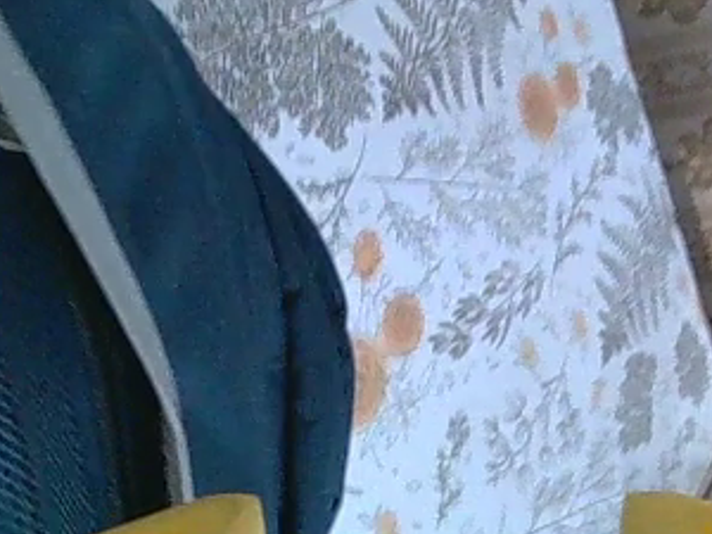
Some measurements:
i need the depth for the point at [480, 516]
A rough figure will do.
About 18 in.

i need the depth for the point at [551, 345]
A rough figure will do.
About 20 in.

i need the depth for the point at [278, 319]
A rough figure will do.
About 10 in.

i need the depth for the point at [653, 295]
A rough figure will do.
About 24 in.

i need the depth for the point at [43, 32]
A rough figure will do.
About 7 in.

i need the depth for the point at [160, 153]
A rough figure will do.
About 8 in.

